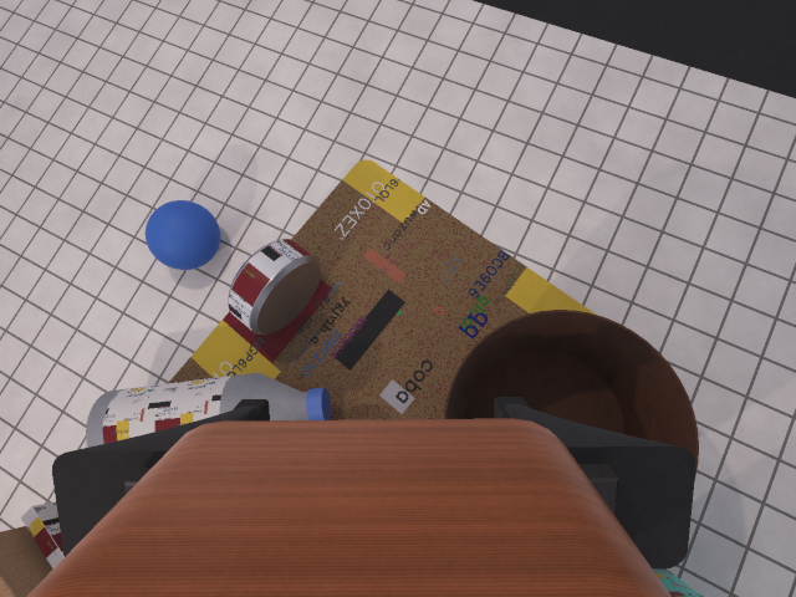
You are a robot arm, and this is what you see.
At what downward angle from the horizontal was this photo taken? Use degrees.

74

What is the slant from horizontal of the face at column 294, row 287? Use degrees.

90

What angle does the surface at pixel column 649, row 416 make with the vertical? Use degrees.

7

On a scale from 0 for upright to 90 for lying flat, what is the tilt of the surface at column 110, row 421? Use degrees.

81

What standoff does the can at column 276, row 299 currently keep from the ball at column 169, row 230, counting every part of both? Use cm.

6

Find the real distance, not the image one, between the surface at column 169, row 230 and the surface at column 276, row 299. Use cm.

12

